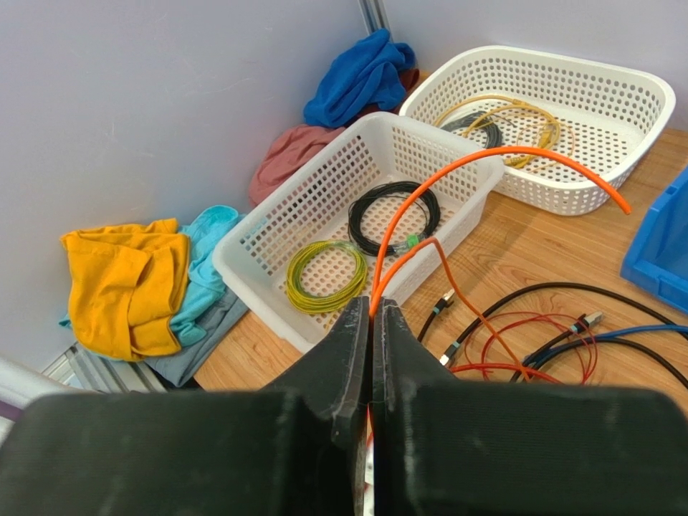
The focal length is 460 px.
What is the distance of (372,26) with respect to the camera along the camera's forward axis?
2.961 feet

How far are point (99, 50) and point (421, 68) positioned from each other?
1.892ft

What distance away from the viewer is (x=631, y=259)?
48.2 centimetres

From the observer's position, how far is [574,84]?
68.3cm

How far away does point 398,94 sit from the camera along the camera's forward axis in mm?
846

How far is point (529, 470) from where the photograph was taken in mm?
30

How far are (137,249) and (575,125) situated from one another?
70.7 cm

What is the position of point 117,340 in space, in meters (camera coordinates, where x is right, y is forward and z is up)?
(-0.324, 0.678, -0.119)

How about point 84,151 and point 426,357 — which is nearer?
point 426,357

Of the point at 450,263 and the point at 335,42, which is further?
the point at 335,42

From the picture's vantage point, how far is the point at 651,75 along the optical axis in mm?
593

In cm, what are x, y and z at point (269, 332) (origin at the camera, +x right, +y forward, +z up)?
(-10.5, 66.9, -10.6)

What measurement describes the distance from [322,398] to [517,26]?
787 millimetres

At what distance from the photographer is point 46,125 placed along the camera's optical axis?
63.7 centimetres

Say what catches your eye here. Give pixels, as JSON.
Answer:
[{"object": "thin orange wire", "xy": [616, 197]}]

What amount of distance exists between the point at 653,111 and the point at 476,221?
283mm

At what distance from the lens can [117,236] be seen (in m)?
0.731

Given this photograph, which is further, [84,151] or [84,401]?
[84,151]
